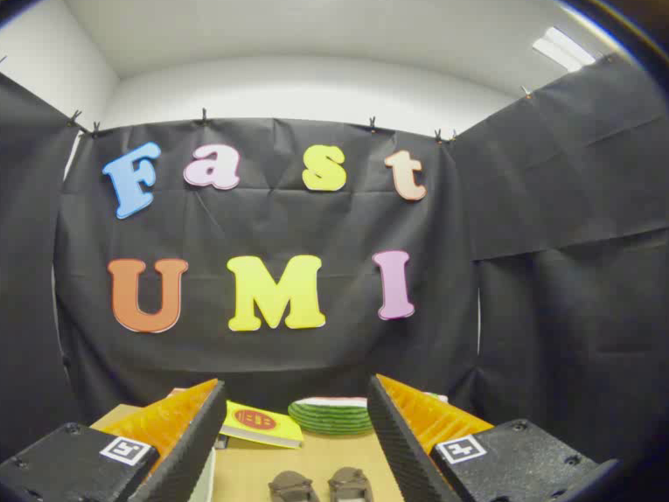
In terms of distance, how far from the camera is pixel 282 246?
1.119 meters

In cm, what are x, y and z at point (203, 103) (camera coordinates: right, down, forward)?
(-76.8, -108.0, 143.0)

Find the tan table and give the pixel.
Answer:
[253,487]

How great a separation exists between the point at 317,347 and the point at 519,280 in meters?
0.900

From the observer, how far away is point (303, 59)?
1667 millimetres

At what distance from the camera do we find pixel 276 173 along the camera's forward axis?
1.212 metres

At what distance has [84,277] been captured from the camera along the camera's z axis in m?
0.835

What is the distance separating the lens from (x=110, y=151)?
104.5 centimetres

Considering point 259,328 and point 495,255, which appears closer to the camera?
point 259,328

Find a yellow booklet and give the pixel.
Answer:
(261, 425)

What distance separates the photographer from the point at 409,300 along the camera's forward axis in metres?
1.176

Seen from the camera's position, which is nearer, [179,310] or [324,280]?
[179,310]

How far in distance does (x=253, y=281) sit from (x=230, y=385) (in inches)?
18.26

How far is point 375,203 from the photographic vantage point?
1.273 m

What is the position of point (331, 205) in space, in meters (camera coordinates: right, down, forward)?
(-0.008, -0.223, 1.224)

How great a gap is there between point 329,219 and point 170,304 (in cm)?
75.5

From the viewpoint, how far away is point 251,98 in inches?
58.35

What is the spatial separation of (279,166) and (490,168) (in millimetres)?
1006

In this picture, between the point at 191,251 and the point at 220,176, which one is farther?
the point at 220,176
